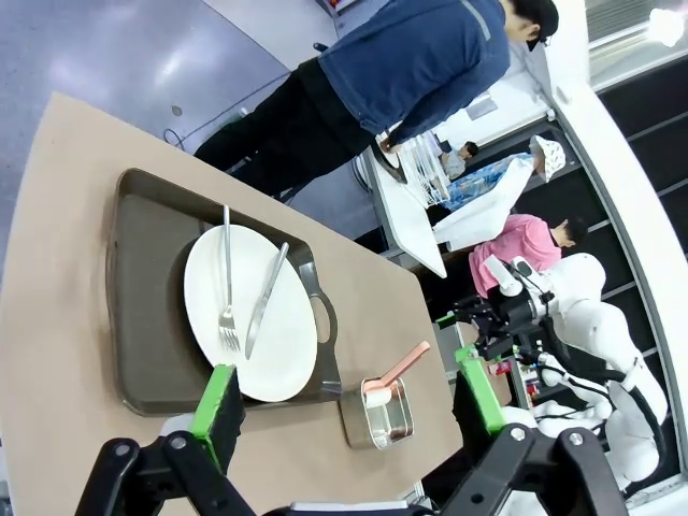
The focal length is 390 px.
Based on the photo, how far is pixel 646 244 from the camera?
121.22 inches

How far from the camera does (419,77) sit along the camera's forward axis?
3.369 feet

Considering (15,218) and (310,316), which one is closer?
(15,218)

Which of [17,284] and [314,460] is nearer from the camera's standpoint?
[17,284]

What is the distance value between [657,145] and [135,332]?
4.737 m

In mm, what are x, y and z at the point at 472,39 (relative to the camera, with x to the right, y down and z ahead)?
(360, -626, 924)

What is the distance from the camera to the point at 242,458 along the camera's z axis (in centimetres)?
42.2

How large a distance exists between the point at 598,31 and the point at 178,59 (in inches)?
163.15

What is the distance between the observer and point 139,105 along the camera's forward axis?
1.576 m

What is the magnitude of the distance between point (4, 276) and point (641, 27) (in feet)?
17.026

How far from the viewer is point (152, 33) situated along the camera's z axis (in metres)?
1.779

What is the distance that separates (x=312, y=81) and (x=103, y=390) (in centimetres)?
104.0

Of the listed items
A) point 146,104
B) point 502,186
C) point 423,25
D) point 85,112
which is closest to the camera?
point 85,112

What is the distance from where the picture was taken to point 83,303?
328mm

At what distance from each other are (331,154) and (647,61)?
4493mm

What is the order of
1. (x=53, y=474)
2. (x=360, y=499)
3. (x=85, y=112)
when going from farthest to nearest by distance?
(x=360, y=499) → (x=85, y=112) → (x=53, y=474)

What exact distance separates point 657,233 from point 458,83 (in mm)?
3447

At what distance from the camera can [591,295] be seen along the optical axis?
0.633 m

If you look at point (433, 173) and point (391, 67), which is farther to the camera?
point (433, 173)

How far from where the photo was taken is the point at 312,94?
1.095 m

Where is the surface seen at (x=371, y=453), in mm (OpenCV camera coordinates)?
(52, 347, 662)

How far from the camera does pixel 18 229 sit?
0.929 feet

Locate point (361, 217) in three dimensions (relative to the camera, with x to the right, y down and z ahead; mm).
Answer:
(164, -408, 3417)
